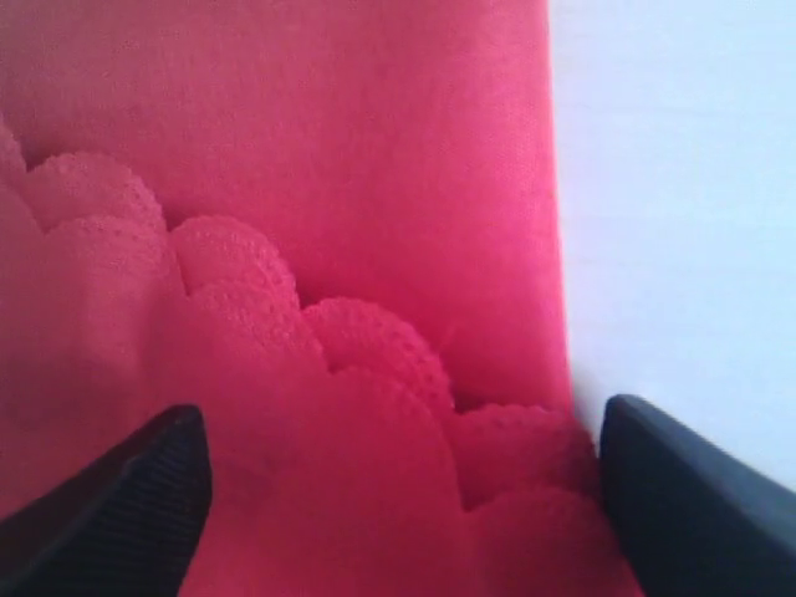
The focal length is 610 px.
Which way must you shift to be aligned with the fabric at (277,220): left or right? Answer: left
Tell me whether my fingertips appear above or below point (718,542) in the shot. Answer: above
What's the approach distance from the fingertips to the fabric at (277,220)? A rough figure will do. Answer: approximately 2 cm
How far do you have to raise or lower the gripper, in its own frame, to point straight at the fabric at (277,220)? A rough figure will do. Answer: up 4 cm
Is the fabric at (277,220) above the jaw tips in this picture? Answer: yes
